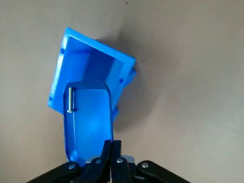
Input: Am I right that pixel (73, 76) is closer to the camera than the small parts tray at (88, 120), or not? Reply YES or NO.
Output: NO
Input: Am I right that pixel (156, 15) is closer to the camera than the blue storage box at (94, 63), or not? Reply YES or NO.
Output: YES
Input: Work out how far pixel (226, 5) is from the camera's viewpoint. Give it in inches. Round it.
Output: 9
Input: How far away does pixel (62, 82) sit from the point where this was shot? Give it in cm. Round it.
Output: 26
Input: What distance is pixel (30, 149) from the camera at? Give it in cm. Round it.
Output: 45
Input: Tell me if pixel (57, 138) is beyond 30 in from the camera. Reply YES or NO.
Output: NO
